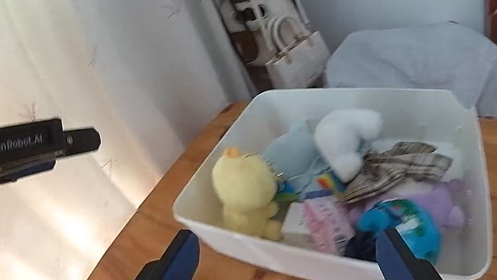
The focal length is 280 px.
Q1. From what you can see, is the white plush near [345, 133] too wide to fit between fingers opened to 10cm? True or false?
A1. False.

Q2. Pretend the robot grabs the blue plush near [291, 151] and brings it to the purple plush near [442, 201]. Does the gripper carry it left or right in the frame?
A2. right

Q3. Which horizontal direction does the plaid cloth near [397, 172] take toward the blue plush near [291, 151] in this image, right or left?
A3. left

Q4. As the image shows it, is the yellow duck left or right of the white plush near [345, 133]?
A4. left

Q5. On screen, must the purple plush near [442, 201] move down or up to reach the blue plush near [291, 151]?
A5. up

